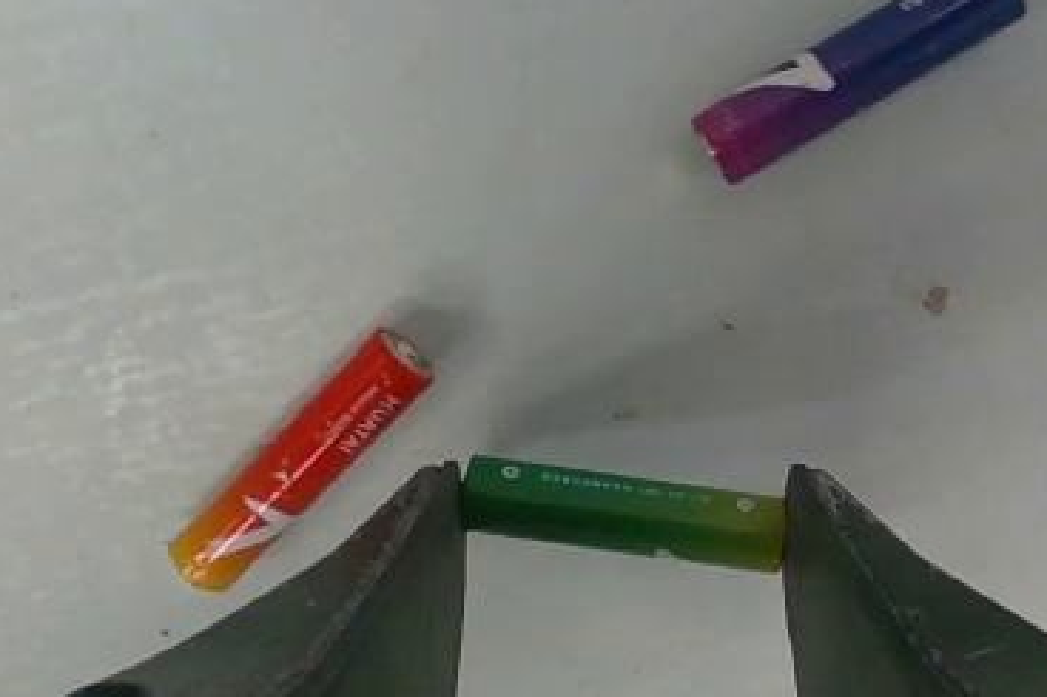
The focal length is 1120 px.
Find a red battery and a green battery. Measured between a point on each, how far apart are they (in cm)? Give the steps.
Red battery: at (385, 371), depth: about 14.3 cm
Green battery: at (524, 499), depth: about 14.7 cm
Offset in the image plane: about 2.4 cm
Depth offset = 14.7 - 14.3 = 0.4 cm
Total distance = sqrt(offset in the image plane^2 + depth offset^2) = sqrt(2.4^2 + 0.4^2) = 2.4 cm
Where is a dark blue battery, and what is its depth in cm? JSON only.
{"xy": [823, 86], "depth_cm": 13.6}
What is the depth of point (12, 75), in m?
0.13
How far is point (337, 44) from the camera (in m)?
0.14
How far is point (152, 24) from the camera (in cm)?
13.1
